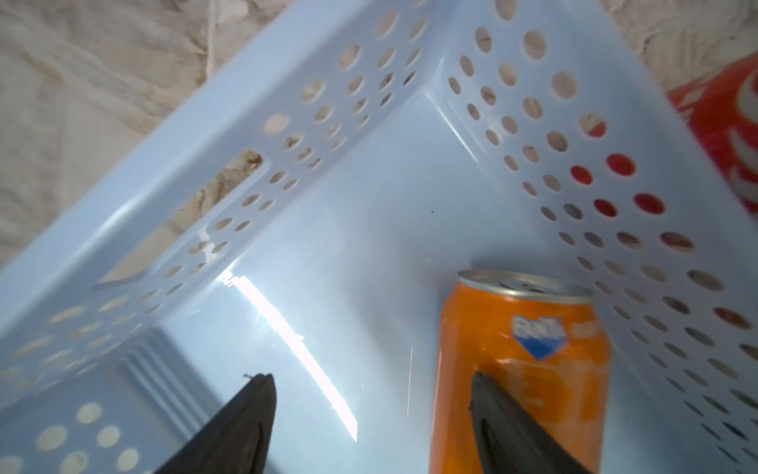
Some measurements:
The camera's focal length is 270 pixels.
At what distance from the camera does the orange can at 519,326 appear in cm? Just the number.
9.5
Does aligning the hand with the pale blue basket at 309,295 involve moving right? Answer yes or no.
No.
How far left/right must the TCP travel to sit in line with the orange can at 519,326 in cm? Just the number. Count right as positive.
+5.2
